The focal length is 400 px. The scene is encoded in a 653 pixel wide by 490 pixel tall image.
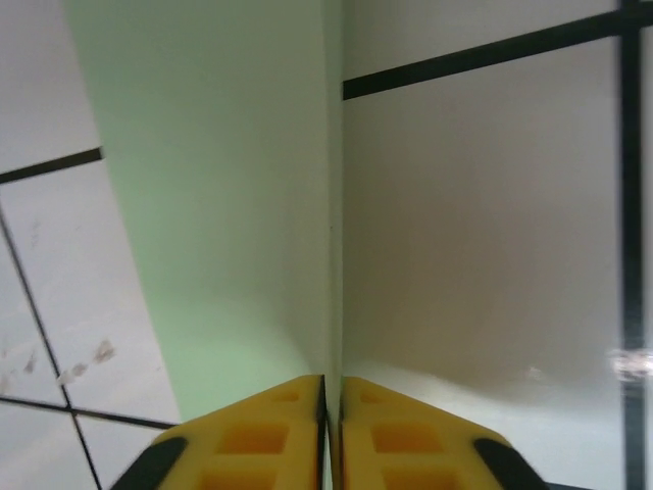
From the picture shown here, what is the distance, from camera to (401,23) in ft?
0.267

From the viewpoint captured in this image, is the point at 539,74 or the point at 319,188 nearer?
the point at 539,74

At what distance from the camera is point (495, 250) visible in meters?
0.087

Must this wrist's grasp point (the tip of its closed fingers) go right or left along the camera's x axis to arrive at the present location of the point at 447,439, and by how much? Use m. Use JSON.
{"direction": "right", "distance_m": 0.018}

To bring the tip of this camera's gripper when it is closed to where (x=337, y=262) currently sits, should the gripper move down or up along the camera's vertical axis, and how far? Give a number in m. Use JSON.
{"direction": "up", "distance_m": 0.030}

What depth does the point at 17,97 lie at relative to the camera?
133mm

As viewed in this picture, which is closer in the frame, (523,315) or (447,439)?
(447,439)

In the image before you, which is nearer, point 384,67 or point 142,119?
point 384,67

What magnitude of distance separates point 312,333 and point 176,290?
48 mm

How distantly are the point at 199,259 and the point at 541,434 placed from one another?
10.1 centimetres

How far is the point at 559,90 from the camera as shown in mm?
74

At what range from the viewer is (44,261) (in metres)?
0.153

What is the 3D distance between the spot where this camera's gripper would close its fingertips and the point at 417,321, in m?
0.027

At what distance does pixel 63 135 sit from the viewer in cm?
12.9

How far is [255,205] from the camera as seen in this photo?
108 mm

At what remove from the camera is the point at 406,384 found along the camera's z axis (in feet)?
0.343

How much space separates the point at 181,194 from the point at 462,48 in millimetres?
82

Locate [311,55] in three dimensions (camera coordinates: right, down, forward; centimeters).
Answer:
(-0.3, -4.3, 9.0)

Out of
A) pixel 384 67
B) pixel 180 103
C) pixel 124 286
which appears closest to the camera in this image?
pixel 384 67

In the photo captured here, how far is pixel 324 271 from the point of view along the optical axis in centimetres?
10.5

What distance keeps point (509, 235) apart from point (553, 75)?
0.031 meters

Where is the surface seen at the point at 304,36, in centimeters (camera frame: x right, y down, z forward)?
(-0.4, -4.7, 9.0)

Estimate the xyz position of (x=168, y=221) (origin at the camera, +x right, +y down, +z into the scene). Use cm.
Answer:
(-4.7, -0.8, 12.1)

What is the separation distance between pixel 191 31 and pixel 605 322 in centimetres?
11.6

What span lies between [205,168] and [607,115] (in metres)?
0.092

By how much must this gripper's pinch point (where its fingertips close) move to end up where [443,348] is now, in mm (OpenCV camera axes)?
(27, -10, 4)

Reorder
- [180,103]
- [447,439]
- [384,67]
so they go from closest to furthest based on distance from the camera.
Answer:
[447,439], [384,67], [180,103]
